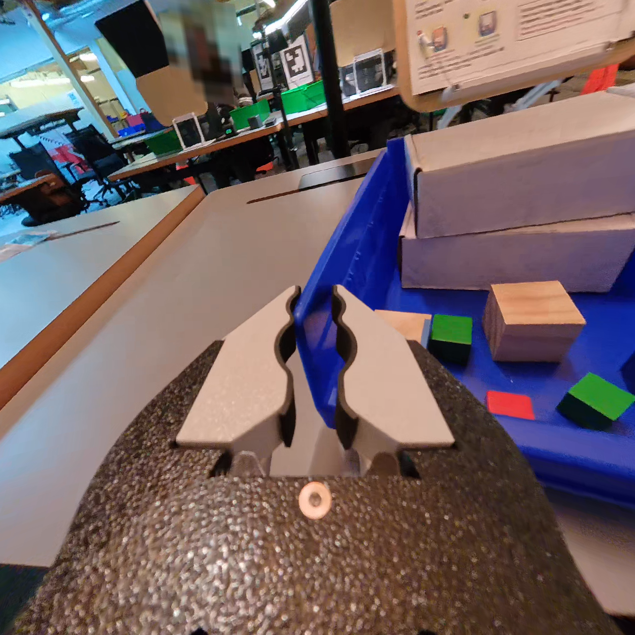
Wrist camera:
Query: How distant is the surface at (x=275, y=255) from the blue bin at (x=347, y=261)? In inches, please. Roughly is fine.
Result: My estimate is 9 inches.
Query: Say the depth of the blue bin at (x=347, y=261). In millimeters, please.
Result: The camera is 177 millimeters from the blue bin at (x=347, y=261).
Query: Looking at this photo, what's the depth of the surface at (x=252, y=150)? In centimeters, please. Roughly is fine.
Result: About 188 centimeters.
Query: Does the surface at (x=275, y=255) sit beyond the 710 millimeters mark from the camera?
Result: No.
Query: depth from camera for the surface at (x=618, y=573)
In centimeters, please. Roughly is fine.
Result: I'd say 11 centimeters.
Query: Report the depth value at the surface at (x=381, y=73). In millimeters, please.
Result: Depth: 1431 millimeters.
